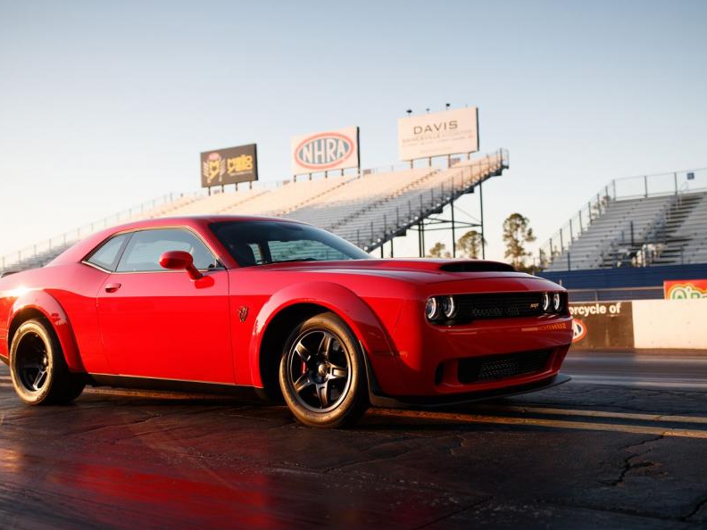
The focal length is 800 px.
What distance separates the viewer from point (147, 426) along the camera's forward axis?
540cm

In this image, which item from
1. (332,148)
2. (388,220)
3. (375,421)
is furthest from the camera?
(332,148)

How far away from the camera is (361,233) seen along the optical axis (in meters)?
40.8

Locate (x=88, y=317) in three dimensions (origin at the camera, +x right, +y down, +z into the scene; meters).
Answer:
(-2.03, 0.40, 6.16)

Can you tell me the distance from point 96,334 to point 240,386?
1.54 metres

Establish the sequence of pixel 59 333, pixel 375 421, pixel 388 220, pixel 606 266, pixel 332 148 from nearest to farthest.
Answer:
1. pixel 375 421
2. pixel 59 333
3. pixel 606 266
4. pixel 388 220
5. pixel 332 148

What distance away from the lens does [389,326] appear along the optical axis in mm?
4489

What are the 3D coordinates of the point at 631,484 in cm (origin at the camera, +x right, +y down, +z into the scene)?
(116, 92, 331)

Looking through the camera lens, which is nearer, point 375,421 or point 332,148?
point 375,421

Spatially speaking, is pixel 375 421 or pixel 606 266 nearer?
pixel 375 421

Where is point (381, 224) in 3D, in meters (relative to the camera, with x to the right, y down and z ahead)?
(1.47, -2.13, 41.68)

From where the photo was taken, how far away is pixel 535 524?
285 centimetres

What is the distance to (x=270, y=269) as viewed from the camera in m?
5.27

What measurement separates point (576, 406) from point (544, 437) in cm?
118

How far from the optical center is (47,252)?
1924 inches

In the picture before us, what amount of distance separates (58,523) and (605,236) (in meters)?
31.1

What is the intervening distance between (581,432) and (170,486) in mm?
2273

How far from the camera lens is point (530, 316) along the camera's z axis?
5015 mm

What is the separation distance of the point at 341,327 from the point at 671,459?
190cm

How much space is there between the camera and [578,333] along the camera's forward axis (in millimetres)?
14790

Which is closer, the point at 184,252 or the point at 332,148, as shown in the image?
the point at 184,252

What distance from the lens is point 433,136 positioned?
1949 inches

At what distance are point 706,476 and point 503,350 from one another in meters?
1.52
